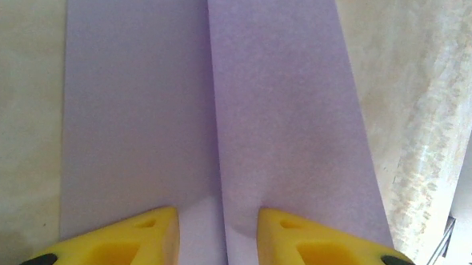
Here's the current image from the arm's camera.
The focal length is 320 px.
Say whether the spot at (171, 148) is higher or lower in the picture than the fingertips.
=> higher
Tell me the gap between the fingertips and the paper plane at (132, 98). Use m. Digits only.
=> 0.046
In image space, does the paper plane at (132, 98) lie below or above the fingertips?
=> above
